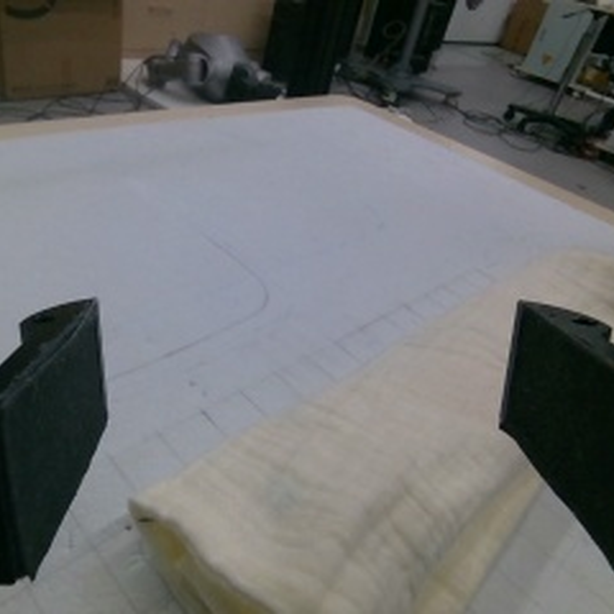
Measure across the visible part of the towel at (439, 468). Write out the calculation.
True size ≈ 7.5 cm
Opposite edges: (376, 360), (492, 559)
Apparent size = √((492 − 376)² + (559 − 360)²) = 230 px
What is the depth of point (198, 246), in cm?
30.3
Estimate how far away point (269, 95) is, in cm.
235.5
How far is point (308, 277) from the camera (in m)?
0.30
